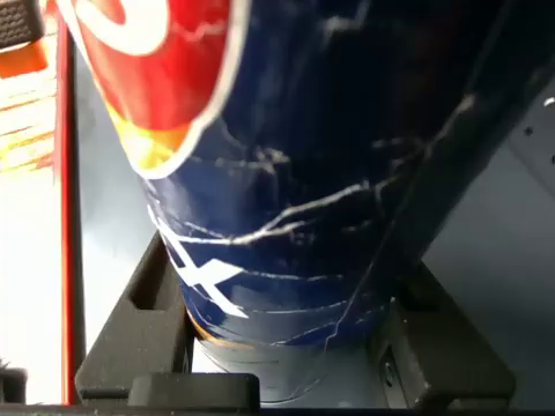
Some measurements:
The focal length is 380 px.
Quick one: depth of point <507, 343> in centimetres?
19.6
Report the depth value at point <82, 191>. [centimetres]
24.8
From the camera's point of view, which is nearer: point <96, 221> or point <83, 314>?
point <83, 314>
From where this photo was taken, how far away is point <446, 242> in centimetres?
22.9
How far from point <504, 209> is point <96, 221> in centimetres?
25.4
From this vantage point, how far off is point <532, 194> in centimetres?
24.7
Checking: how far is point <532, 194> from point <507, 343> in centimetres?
10.1
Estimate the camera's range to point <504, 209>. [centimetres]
24.2
